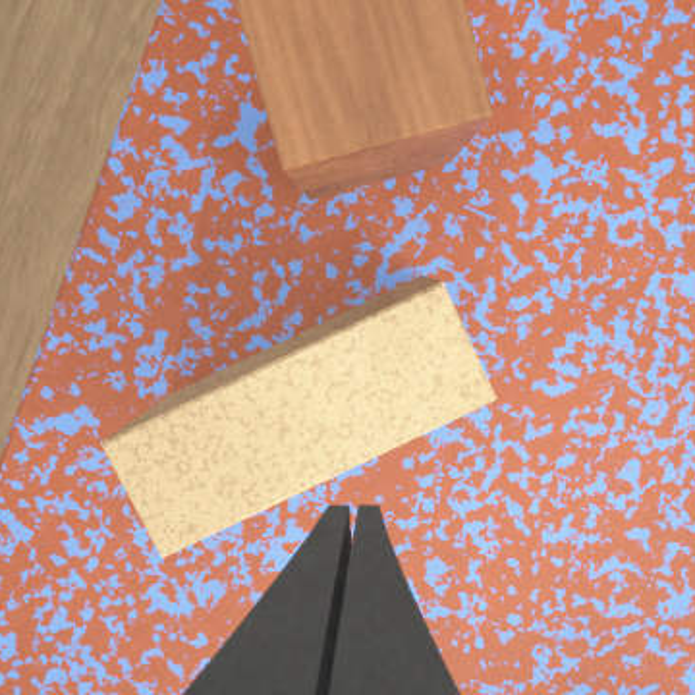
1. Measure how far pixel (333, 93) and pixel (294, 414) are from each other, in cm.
6.9 cm
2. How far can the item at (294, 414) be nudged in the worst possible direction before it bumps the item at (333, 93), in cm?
3.0 cm
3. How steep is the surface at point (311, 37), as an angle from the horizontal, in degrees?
0°
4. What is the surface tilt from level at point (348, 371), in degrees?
0°
